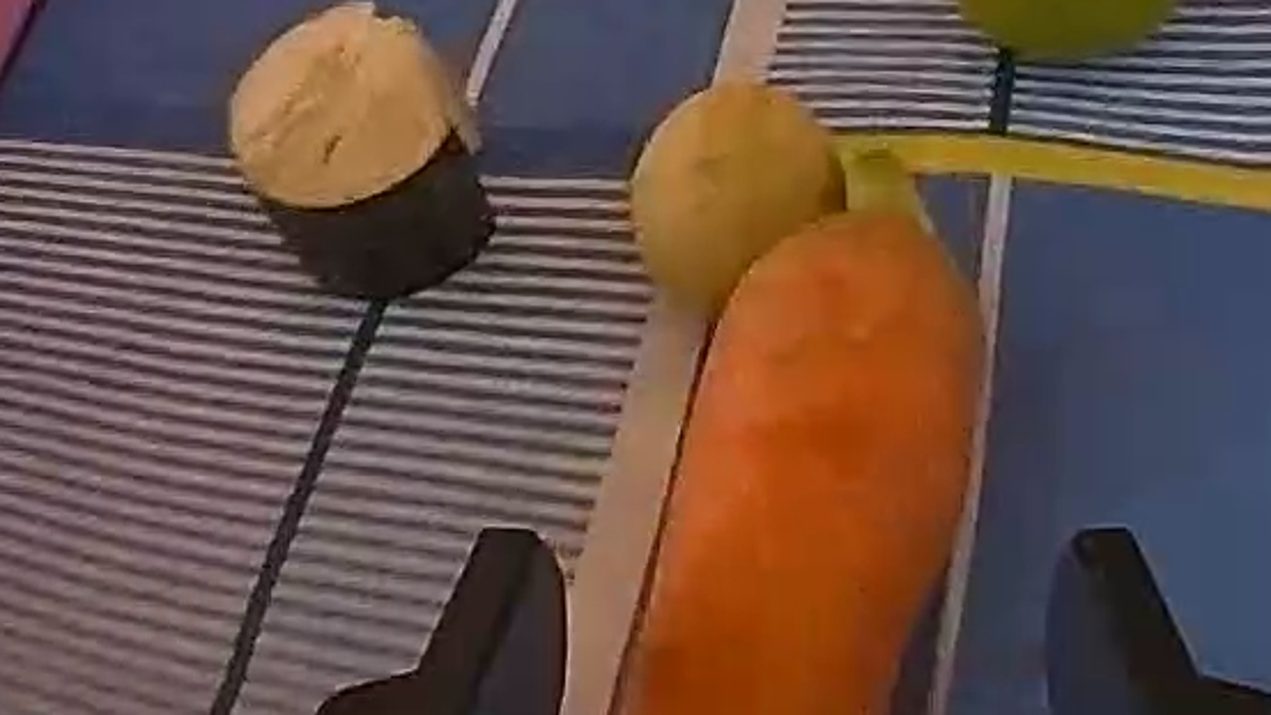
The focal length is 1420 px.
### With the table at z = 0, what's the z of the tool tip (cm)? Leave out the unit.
1.8

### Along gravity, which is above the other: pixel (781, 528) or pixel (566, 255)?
pixel (781, 528)

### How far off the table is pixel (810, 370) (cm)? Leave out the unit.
2.4

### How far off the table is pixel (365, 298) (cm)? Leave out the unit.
0.0

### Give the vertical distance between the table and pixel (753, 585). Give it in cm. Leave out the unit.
2.0

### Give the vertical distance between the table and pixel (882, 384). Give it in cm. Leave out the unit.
2.3

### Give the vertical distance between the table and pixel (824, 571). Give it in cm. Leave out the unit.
2.0

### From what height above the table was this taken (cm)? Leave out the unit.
14.0

